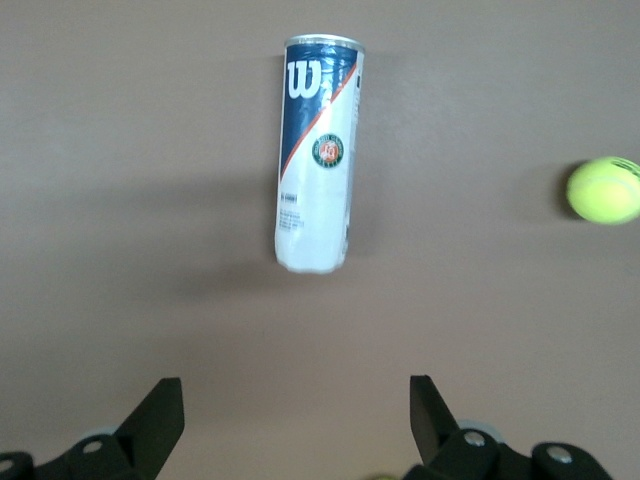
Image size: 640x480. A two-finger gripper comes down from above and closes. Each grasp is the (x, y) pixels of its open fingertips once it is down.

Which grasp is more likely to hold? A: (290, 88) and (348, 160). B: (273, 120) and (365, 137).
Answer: B

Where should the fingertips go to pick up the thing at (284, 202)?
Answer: [[270, 158], [363, 165]]

